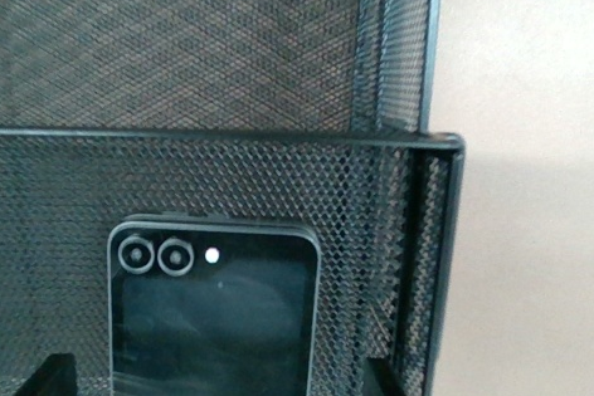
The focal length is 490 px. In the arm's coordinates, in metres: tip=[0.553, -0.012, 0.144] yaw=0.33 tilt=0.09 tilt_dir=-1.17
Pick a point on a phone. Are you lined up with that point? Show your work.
Phone: at (215, 296)
Where the gripper would land: (224, 357)
Gap right in the picture ≈ -0.002 m
Gap up in the picture ≈ 0.024 m
Picture right, in the arm's axes = (cos(yaw), sin(yaw)) = (cos(0.33), sin(0.33)) = (0.946, 0.324)
Picture up, in the arm's axes = (-sin(yaw), cos(yaw)) = (-0.324, 0.946)
Move = gap right × picture right + gap up × picture up = -0.002 × (0.946, 0.324) + 0.024 × (-0.324, 0.946) = (-0.010, 0.022) m
Target = tip + move = (0.553, -0.012) + (-0.010, 0.022) = (0.543, 0.010) m
Distance to move = √((-0.010)² + 0.022²) = 0.024 m
Lined up (within 0.02 m)? 0.024 ≥ 0.02, so no
